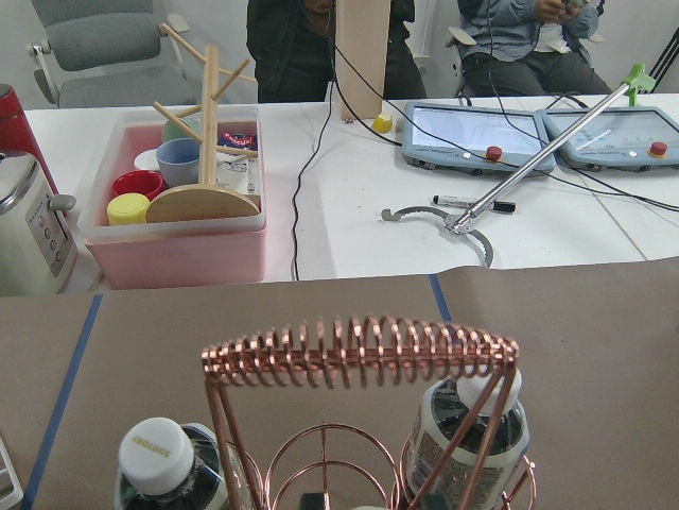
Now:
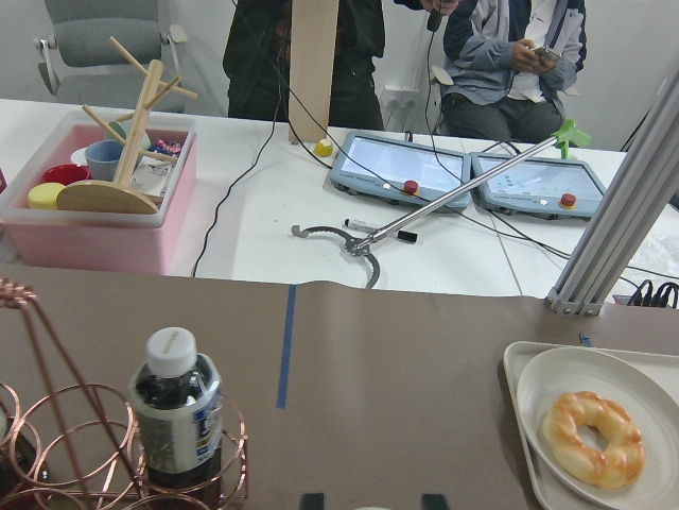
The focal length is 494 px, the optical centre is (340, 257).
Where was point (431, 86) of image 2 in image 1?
[446, 49]
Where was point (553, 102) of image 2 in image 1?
[579, 51]
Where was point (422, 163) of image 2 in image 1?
[493, 127]
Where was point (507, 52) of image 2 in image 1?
[530, 3]
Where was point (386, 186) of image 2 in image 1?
[467, 155]
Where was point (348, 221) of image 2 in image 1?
[437, 198]
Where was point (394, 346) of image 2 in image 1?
[568, 330]
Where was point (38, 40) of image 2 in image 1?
[31, 47]
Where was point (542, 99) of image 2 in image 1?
[568, 49]
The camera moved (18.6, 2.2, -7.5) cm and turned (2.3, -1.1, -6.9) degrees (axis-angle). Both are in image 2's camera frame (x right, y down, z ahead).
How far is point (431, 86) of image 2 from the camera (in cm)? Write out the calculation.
Match in image 1: (446, 49)
Lens distortion: small
Without the rotation = (446, 49) rotated by (-2.3, 1.1, 6.9) degrees = (477, 86)
Shift in x = 477 - 431 = 46 px
Pixels from centre = 477 - 340 = 137 px
Depth = (focal length * move right - pixels from centre * move ahead) / shift = (494 * 18.6 - 137 * (-7.5)) / 46 = (9188.4 - (-1027.5)) / 46 = 10215.9 / 46 = 222.1 cm
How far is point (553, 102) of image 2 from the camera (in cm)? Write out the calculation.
Match in image 1: (579, 51)
Lens distortion: small
Without the rotation = (579, 51) rotated by (-2.3, 1.1, 6.9) degrees = (609, 102)
Shift in x = 609 - 553 = 56 px
Pixels from centre = 609 - 340 = 269 px
Depth = (focal length * move right - pixels from centre * move ahead) / shift = (494 * 18.6 - 269 * (-7.5)) / 56 = (9188.4 - (-2017.5)) / 56 = 11205.9 / 56 = 200.1 cm
